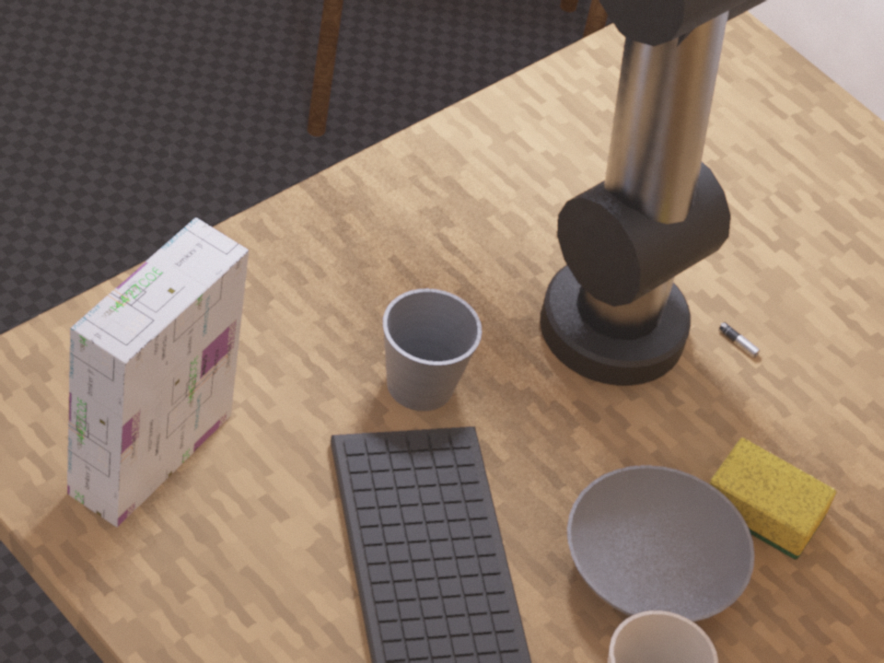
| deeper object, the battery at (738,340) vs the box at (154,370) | the battery |
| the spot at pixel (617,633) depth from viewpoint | 1.73 m |
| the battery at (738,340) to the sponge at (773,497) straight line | 0.21 m |
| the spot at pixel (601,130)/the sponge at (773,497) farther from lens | the spot at pixel (601,130) |
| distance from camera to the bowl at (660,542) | 1.93 m |
